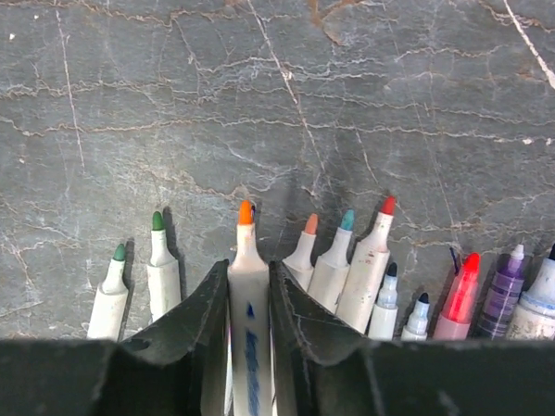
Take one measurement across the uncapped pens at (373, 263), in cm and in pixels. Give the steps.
Actual size ≈ 1.3 cm
Edges: (353, 257), (386, 267)
Size in the image = sqrt((386 - 353)^2 + (267 - 257)^2) = 34 px
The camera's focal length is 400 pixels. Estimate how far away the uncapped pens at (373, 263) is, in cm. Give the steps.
Distance = focal length * actual size / size in the image = 400 * 1.3 / 34 = 15.3 cm
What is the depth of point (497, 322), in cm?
14.8
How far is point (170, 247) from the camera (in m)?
0.164
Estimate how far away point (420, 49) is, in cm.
13.9
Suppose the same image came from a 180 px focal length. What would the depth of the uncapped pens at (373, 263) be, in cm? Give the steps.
Distance = focal length * actual size / size in the image = 180 * 1.3 / 34 = 6.9 cm
